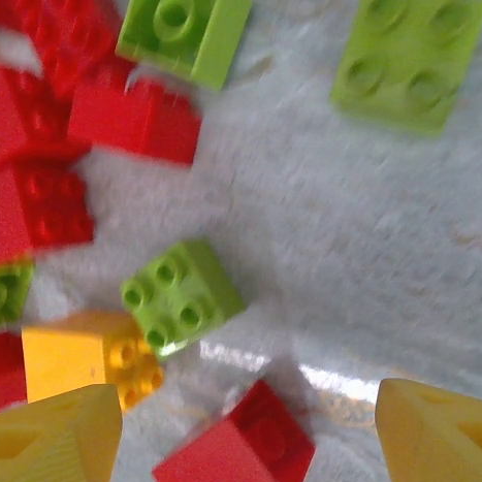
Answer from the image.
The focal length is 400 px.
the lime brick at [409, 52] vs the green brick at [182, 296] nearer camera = the lime brick
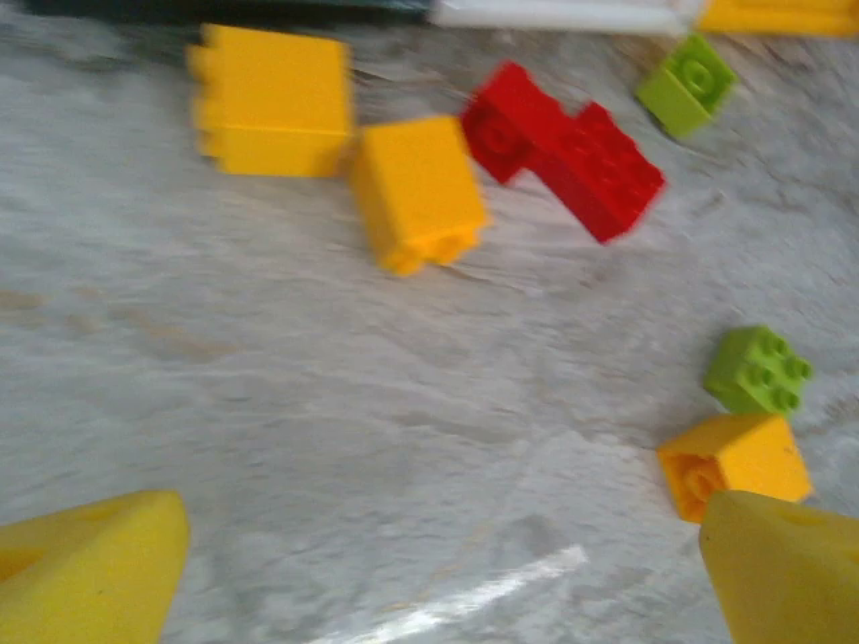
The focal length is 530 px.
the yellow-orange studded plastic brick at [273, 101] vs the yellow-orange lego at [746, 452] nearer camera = the yellow-orange studded plastic brick
